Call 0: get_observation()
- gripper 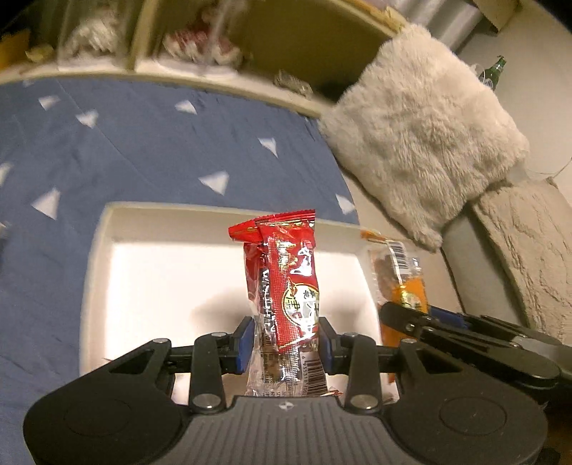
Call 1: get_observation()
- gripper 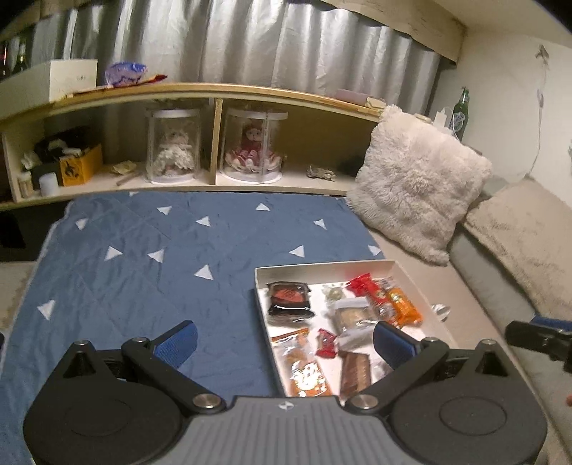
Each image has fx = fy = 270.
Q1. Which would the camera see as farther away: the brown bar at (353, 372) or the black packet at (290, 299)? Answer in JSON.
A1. {"result": "black packet"}

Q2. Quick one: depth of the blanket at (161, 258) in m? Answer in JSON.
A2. {"result_m": 0.492}

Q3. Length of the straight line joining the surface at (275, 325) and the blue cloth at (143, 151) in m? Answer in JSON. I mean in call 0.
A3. {"result_m": 0.292}

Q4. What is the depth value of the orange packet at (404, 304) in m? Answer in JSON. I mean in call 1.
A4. {"result_m": 0.490}

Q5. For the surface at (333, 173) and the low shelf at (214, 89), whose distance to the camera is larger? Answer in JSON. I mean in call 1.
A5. {"result": "surface at (333, 173)"}

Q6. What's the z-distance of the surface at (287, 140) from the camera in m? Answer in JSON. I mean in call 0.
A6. {"result_m": 0.431}

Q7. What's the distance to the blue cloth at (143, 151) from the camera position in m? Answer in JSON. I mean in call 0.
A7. {"result_m": 0.286}

